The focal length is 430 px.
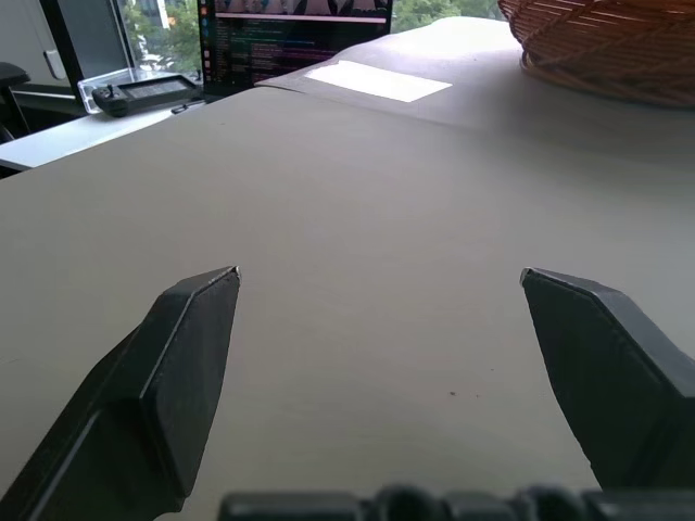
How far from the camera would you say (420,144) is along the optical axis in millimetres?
231

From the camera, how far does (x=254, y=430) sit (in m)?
0.096

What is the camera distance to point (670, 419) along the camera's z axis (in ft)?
0.193

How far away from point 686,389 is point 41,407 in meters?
0.126

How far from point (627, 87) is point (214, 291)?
302mm

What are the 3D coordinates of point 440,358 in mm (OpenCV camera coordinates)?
(26, 26, 118)

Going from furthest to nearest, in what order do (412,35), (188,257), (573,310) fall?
(412,35), (188,257), (573,310)

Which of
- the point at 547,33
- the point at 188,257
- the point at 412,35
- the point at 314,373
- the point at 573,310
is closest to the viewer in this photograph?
the point at 573,310

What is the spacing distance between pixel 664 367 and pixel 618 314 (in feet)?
0.038

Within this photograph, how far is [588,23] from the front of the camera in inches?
10.05

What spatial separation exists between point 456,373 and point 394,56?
34.9cm

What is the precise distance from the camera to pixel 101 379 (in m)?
0.060

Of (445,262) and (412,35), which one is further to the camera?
(412,35)

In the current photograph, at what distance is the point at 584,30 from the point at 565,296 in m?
0.255

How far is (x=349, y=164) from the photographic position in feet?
0.692

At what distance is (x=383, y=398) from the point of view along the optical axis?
0.352 feet

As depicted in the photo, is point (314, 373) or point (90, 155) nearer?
point (314, 373)

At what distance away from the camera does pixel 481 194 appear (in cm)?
18.6

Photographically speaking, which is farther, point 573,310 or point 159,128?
point 159,128

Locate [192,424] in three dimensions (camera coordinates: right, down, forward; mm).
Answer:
(-26, 27, 72)

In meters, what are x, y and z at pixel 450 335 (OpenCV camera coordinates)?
(0.030, 0.021, 0.125)

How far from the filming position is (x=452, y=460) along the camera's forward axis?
9.1cm

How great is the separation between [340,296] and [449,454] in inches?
2.35
